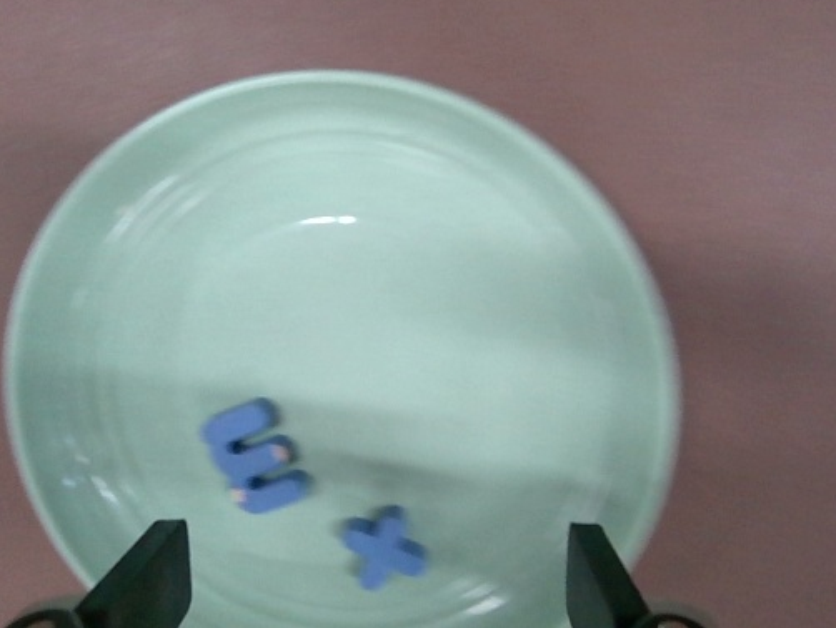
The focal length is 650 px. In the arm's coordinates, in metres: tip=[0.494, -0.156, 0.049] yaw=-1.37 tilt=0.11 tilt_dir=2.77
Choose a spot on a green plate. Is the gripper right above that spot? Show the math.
Green plate: at (378, 240)
Where the gripper would land: (397, 472)
Offset right in the picture: about -0.004 m
Offset up in the picture: about 0.077 m
Picture right, in the arm's axes = (cos(yaw), sin(yaw)) = (cos(-1.37), sin(-1.37)) = (0.199, -0.980)
Picture up, in the arm's axes = (-sin(yaw), cos(yaw)) = (0.980, 0.199)
Move = offset right * picture right + offset up * picture up = -0.004 * (0.199, -0.980) + 0.077 * (0.980, 0.199) = (0.075, 0.019) m
Target = tip + move = (0.494, -0.156) + (0.075, 0.019) = (0.569, -0.137) m
Length of the move = sqrt(0.075^2 + 0.019^2) = 0.077 m
Lined up (within 0.02 m)? 0.077 >= 0.02, so no
